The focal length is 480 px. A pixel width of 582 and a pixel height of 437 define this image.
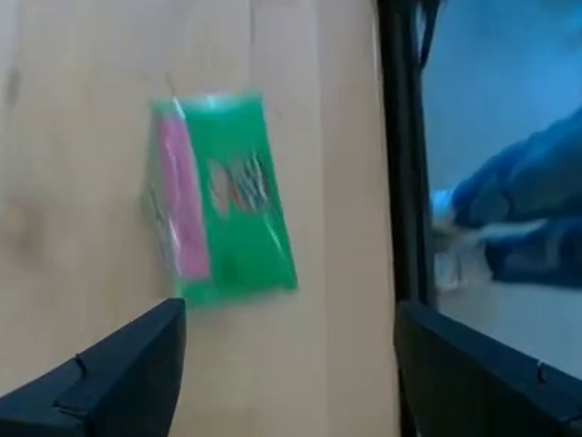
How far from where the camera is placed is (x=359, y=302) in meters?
0.302

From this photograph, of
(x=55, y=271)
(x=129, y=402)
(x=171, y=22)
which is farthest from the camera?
(x=171, y=22)

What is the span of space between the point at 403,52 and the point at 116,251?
242mm

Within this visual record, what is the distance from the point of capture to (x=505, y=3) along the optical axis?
5.295 feet

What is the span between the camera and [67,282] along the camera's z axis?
0.244 metres

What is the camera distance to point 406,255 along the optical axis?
0.319 metres

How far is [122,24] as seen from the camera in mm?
285

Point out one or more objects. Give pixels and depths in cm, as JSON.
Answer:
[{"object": "black frame rail", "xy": [400, 142], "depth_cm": 33.4}, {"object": "green box", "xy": [221, 196], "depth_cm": 15.2}]

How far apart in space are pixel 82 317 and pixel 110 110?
0.119 m

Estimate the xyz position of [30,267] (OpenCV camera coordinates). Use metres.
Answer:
(-0.138, 0.026, 0.239)

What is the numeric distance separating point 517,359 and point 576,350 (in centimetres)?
161.0

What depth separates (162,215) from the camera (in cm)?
15.8

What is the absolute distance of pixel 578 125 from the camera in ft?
2.528

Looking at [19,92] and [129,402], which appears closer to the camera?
[129,402]

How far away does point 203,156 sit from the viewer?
0.506 ft

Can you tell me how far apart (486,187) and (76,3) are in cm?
84.6

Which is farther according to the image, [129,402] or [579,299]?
[579,299]

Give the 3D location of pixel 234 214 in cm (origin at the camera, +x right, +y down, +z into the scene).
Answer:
(-1.8, -0.1, 15.3)
